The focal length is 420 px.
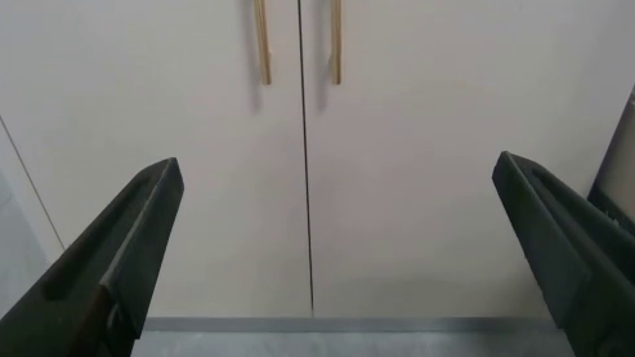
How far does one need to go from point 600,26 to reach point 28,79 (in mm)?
698

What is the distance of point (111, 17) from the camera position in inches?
19.05

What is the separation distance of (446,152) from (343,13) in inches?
9.24

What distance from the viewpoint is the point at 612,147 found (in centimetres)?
59.7

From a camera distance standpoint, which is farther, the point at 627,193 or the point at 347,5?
the point at 627,193

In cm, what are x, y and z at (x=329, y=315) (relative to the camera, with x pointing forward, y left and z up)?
(76.9, -2.2, -25.2)

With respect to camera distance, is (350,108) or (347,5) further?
(350,108)

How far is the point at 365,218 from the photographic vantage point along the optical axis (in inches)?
25.35

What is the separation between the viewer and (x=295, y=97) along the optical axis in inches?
21.17

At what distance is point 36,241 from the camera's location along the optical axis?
664 millimetres

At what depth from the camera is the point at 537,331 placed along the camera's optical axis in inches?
33.25

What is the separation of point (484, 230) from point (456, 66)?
0.897 feet

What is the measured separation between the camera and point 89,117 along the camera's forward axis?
1.814 ft

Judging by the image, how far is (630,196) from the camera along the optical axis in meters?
0.565

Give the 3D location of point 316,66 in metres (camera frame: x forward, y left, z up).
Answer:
(0.516, 0.001, 0.137)

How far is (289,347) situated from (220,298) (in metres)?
0.191

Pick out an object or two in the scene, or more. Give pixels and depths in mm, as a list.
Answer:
- cupboard doors (439, 144): 575 mm

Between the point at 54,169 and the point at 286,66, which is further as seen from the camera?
the point at 54,169
